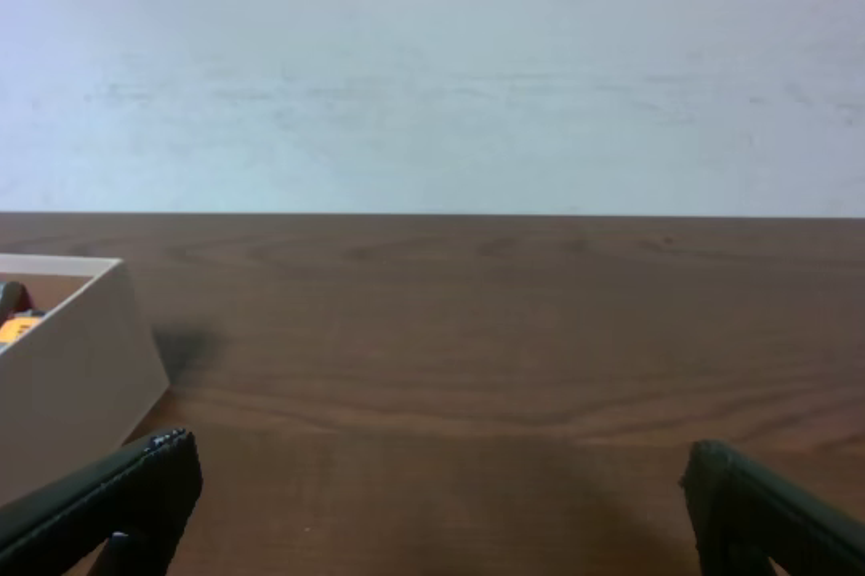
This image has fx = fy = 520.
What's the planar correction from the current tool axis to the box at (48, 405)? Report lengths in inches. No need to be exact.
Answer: left 8 inches; down 4 inches
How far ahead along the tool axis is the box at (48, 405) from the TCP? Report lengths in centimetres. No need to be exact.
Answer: about 14 centimetres
